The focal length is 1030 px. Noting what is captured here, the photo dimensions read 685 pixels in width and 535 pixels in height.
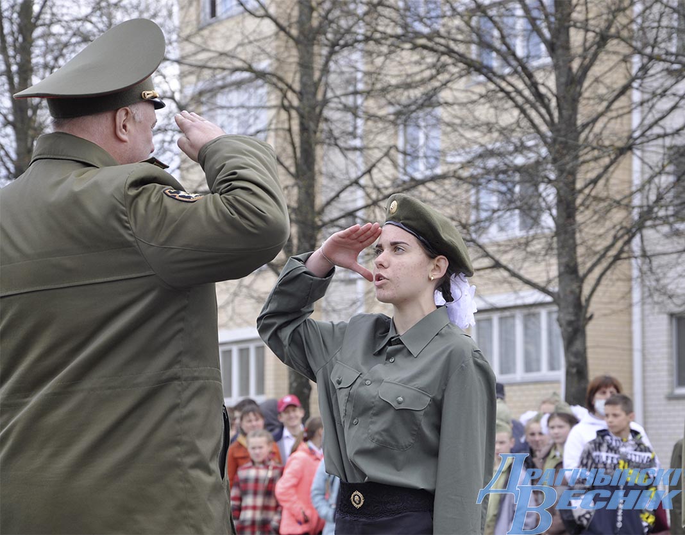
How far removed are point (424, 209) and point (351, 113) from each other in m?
9.15

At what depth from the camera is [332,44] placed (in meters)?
12.6

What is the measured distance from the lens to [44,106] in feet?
44.4

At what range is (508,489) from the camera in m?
8.34

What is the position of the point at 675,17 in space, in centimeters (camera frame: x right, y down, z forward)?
(381, -285, 1177)

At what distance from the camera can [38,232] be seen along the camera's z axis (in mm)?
2697

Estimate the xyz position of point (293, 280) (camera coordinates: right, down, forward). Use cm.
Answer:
(-19, 5, 407)

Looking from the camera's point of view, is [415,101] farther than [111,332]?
Yes

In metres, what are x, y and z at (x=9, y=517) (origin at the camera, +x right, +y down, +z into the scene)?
(-0.83, 0.63, 2.58)

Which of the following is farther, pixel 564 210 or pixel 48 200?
pixel 564 210

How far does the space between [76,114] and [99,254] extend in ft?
1.48

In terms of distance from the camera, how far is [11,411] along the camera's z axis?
2682 mm

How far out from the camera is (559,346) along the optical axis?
19.1 meters

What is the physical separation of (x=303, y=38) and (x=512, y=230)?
3.97 metres

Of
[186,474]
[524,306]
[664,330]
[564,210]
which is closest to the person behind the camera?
[186,474]

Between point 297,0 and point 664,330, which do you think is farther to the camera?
point 664,330

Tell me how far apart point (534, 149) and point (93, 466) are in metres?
9.96

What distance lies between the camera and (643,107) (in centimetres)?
1391

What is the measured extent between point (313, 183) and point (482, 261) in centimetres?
488

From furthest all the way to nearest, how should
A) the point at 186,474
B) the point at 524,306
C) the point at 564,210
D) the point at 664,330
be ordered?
the point at 664,330
the point at 524,306
the point at 564,210
the point at 186,474

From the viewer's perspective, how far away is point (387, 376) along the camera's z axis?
3807mm

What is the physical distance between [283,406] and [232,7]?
632 centimetres

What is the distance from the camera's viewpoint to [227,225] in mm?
2586
